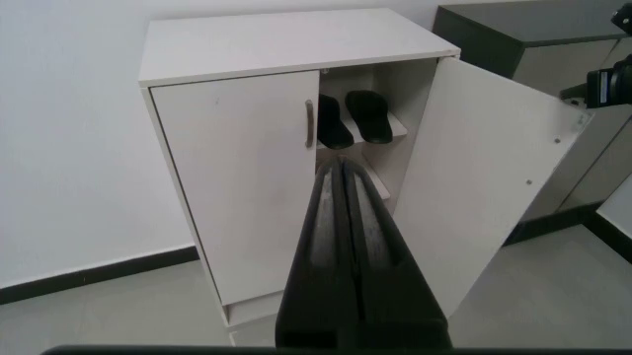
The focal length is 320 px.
which farther the spot at column 240, row 109 or the spot at column 586, row 305: The spot at column 586, row 305.
which farther the spot at column 596, row 308 or the spot at column 139, row 200: The spot at column 596, row 308.
which farther the spot at column 196, row 269 or the spot at column 18, row 189: The spot at column 196, row 269.
depth to the spot at column 590, row 260: 118.4 cm.
